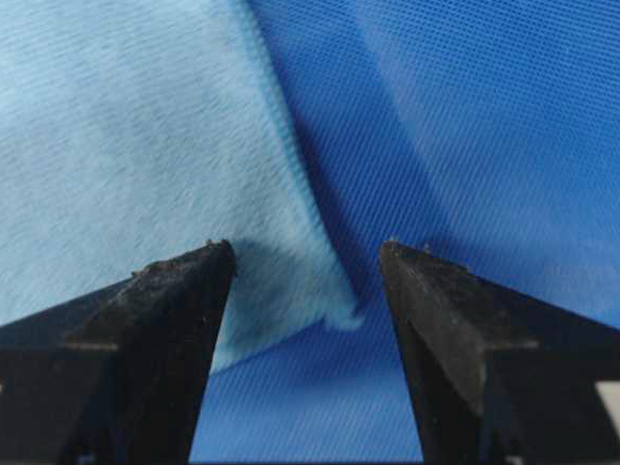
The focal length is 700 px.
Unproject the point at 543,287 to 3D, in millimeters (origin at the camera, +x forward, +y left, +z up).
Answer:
(176, -59, -14)

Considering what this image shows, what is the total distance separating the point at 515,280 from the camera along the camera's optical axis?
0.175 m

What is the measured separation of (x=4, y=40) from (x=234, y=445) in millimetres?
117

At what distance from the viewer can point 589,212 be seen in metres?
0.178

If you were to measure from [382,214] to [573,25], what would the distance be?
72 mm

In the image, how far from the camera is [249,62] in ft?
0.585

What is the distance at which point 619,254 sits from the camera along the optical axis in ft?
0.581

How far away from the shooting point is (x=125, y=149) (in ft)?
0.573

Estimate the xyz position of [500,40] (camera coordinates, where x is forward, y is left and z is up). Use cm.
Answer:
(18.2, -5.0, 5.1)

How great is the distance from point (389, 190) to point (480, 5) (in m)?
0.056

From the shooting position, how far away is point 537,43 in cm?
18.2

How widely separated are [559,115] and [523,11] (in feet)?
0.097

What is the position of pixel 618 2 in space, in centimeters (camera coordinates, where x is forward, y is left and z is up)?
(18.4, -8.2, 6.1)

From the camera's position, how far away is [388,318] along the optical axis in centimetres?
17.4

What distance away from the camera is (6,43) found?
0.176 metres

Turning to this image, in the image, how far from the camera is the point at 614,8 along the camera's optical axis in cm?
18.4

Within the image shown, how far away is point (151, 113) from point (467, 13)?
3.41 inches

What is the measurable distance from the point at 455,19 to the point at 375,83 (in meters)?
0.028
